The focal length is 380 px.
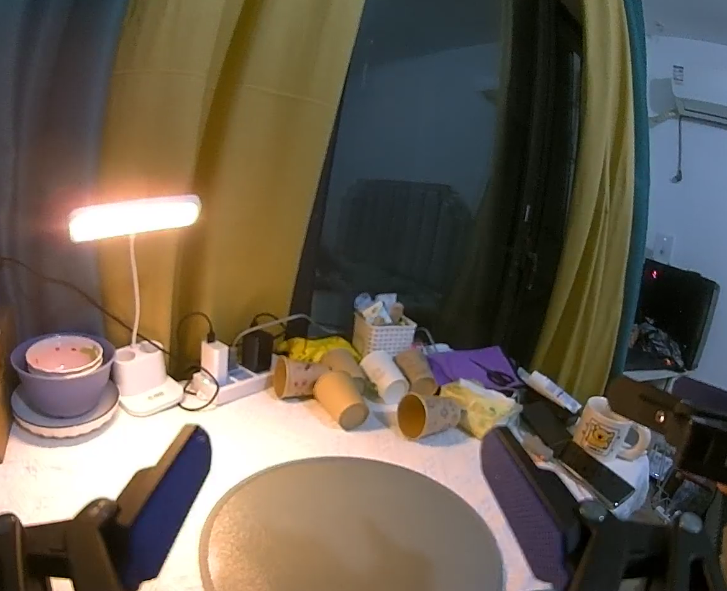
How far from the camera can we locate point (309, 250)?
0.740 meters

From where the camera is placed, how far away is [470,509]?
0.403 meters

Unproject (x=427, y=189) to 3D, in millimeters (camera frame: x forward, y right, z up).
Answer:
(1047, 184, 304)

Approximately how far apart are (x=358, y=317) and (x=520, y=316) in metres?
0.766

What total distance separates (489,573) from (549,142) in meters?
1.309

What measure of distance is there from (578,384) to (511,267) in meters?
0.468

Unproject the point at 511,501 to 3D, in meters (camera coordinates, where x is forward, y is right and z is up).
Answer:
(0.094, 0.045, -0.059)

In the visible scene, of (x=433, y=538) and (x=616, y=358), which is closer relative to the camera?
(x=433, y=538)

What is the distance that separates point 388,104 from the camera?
0.860m

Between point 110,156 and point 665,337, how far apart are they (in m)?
2.060

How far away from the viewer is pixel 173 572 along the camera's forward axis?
0.789 feet

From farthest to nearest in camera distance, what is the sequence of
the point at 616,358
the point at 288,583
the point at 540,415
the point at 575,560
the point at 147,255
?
the point at 616,358 > the point at 540,415 > the point at 147,255 > the point at 288,583 > the point at 575,560

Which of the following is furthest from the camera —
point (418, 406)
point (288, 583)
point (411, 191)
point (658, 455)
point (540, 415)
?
point (658, 455)

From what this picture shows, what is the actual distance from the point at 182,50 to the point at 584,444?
86.8 centimetres

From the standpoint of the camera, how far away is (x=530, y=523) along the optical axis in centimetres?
8.1

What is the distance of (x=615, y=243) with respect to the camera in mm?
1094

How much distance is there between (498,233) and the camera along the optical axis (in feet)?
4.290

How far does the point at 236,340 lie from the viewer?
61.4 cm

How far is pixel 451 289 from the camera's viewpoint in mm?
1278

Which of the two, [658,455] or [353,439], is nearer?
[353,439]

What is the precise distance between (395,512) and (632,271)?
1.175 metres

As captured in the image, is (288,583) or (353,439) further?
(353,439)

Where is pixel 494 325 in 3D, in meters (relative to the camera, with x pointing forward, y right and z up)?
(1.301, 0.467, -0.102)
